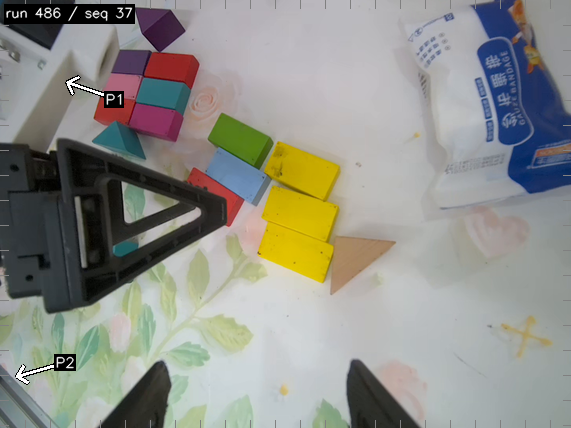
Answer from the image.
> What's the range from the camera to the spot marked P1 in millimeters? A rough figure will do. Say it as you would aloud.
one hundred thirty-seven millimetres
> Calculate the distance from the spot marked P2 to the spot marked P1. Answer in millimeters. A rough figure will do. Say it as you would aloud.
three hundred eighty millimetres
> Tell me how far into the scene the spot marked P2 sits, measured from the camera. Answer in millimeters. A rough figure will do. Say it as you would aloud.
two hundred ninety-eight millimetres
